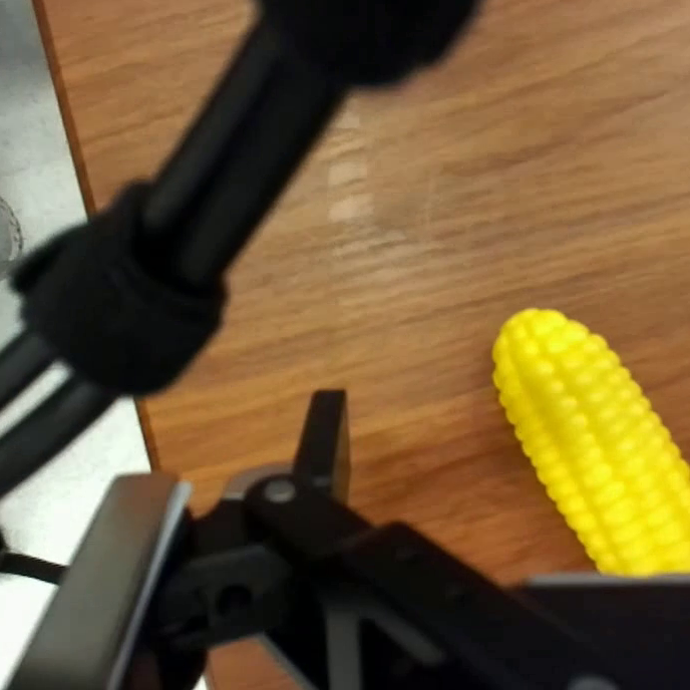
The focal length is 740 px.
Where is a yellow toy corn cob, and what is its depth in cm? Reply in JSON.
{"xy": [608, 449], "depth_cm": 15.6}
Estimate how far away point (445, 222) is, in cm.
19.4
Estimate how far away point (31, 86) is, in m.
0.934
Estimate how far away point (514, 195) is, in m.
0.194
